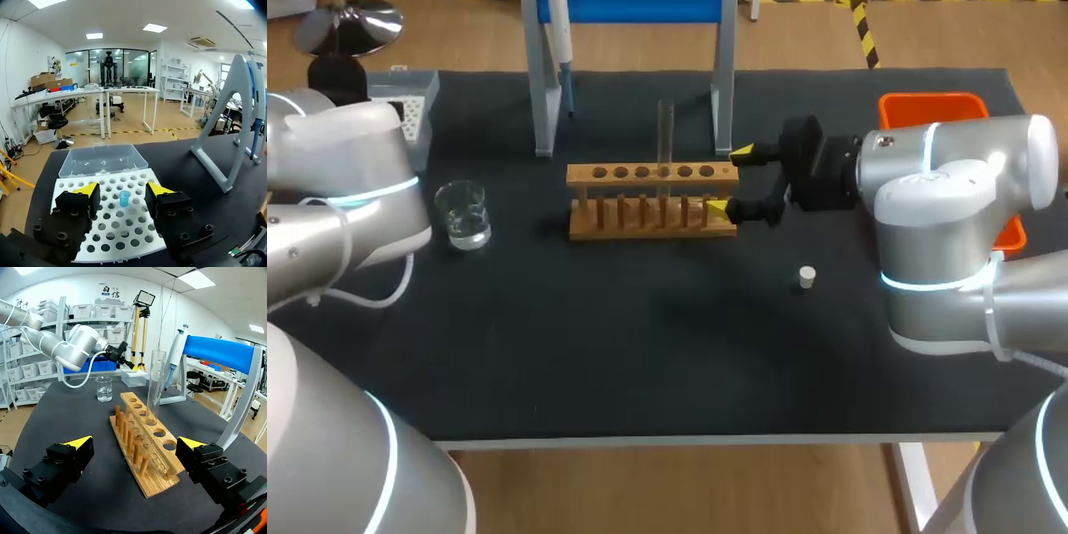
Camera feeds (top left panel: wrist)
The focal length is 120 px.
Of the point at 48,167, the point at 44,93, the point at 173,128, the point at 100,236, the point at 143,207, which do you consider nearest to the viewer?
the point at 100,236

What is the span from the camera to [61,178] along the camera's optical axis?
0.128 metres

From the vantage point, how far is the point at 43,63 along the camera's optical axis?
7.289 feet

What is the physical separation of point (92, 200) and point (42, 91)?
5.931 feet

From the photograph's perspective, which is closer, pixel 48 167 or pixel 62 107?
pixel 48 167

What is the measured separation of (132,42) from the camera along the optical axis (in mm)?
4287

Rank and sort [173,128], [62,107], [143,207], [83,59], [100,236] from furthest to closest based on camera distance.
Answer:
[83,59] > [62,107] > [173,128] > [143,207] > [100,236]

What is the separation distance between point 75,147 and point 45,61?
10.242 feet

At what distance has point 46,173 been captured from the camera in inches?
7.67

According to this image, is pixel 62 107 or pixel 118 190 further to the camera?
pixel 62 107

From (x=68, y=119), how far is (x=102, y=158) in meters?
2.649

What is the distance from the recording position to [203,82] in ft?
13.773

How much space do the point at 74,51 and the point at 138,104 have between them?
4044 mm

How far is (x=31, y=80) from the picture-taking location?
1706 mm

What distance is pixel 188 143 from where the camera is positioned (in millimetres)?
341

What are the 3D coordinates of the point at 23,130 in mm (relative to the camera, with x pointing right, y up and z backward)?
(-2171, 98, -1594)

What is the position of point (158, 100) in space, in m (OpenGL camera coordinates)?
(1.005, 1.347, -4.548)

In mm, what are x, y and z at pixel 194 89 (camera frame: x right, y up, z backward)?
(1822, 1325, -3034)

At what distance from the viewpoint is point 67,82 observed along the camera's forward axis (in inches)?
95.77

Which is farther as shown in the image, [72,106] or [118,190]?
[72,106]

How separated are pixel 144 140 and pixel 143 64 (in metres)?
4.811

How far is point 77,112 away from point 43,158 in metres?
1.900

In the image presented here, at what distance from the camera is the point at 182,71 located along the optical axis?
4.166m
